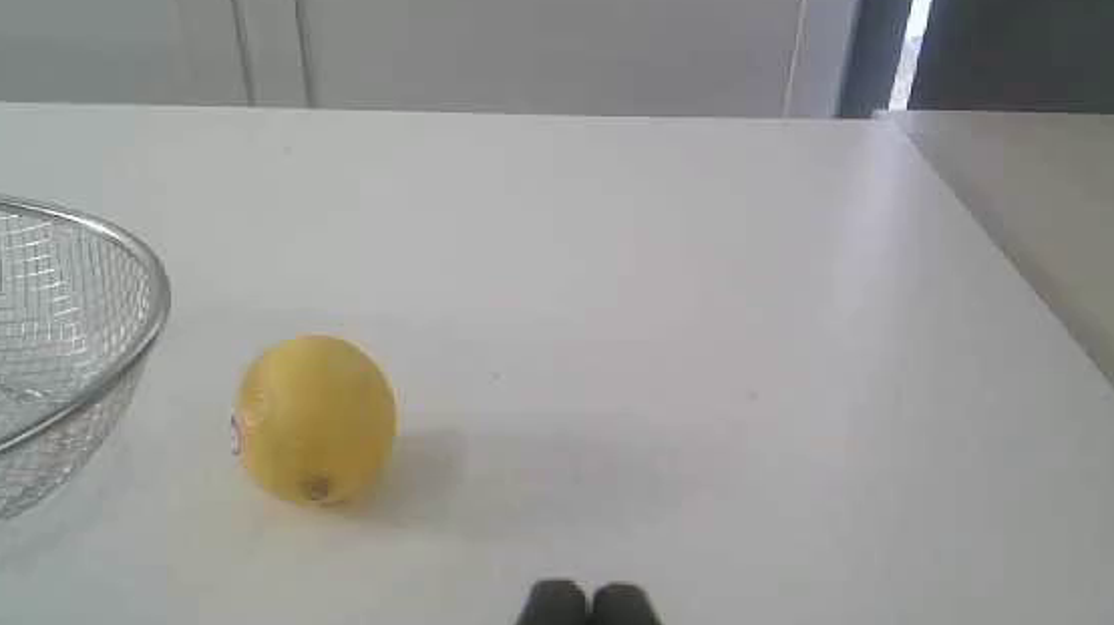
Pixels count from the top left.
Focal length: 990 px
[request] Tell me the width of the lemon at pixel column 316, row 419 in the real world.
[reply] 6 centimeters.
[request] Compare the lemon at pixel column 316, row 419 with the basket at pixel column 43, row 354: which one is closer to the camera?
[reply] The lemon.
